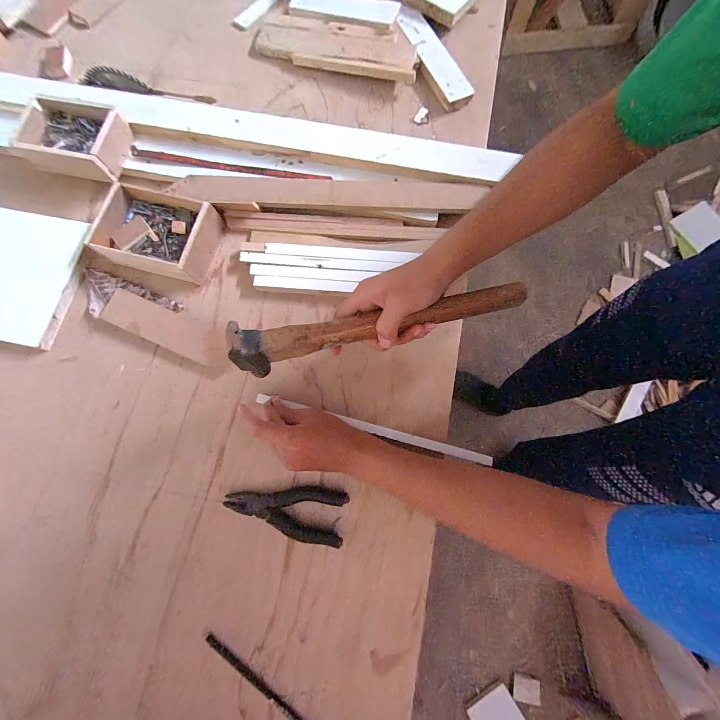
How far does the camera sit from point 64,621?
0.336 meters

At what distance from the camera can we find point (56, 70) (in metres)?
0.530

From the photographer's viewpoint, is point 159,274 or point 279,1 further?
point 279,1

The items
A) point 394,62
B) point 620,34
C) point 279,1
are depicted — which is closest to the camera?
point 394,62

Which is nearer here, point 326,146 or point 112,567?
point 112,567

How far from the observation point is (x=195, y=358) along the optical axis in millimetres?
410

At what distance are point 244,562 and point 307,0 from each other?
0.871m

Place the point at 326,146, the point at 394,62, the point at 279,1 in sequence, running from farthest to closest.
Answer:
the point at 279,1 > the point at 394,62 > the point at 326,146

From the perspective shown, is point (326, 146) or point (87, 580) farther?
point (326, 146)

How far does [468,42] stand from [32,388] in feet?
2.842

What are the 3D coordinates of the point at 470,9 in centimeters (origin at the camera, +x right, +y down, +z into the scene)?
(19.6, -62.3, 54.3)

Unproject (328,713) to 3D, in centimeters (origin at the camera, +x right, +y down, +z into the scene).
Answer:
(-3.4, 38.2, 33.1)

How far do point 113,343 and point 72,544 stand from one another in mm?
247

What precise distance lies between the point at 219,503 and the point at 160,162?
503 mm

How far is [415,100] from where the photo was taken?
1.645ft

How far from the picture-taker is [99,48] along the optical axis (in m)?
0.556

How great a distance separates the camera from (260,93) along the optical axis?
0.519 metres

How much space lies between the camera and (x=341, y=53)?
1.652ft

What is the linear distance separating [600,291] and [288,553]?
141.4 cm

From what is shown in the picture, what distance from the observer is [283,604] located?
0.357 metres

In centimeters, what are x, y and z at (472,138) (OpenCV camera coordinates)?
(19.0, -37.3, 51.5)

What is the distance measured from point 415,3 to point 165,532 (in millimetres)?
880

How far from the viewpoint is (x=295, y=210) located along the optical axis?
0.450 meters
